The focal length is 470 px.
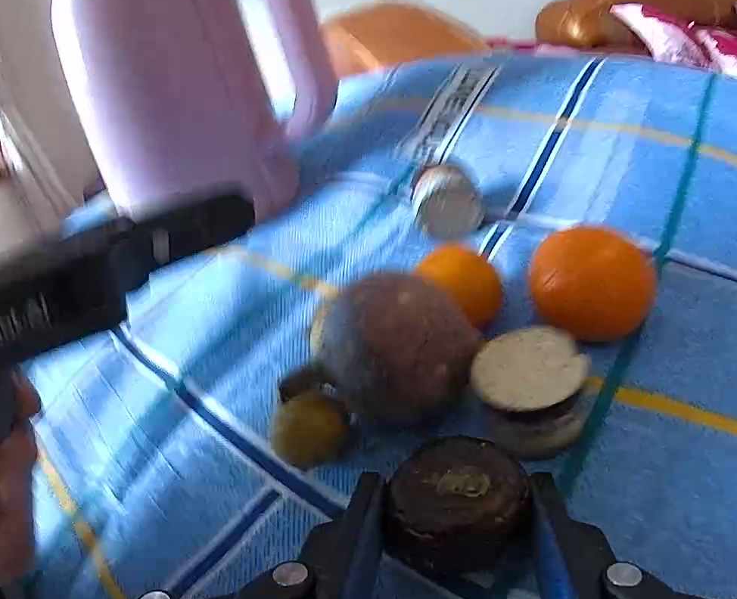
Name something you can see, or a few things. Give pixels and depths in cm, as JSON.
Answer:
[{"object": "large brown fruit", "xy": [401, 342], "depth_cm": 12.6}, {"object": "dark brown round fruit", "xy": [456, 511], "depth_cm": 9.3}, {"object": "small yellow-green fruit", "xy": [308, 425], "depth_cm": 13.1}]

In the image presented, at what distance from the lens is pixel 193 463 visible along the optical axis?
0.523 ft

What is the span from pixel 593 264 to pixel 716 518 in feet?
0.298

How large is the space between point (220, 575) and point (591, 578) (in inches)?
4.41

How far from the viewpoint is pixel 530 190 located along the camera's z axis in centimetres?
22.7

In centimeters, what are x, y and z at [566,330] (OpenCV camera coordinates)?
(6.8, 1.0, 15.1)

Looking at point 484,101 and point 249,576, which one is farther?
point 484,101

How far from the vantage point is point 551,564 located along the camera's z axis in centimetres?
7.6

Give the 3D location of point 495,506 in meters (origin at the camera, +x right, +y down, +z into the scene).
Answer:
(0.027, 0.045, 0.092)

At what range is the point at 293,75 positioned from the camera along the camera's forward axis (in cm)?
24.4

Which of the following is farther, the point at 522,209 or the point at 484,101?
the point at 484,101

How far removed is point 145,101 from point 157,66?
0.071ft

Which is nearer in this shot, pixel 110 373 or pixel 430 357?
pixel 430 357

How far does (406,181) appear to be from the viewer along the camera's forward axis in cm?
26.8

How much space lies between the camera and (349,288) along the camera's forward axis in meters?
0.138

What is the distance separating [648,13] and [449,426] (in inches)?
89.78

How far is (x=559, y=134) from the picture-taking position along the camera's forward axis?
23.6 cm

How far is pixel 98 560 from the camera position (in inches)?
5.38
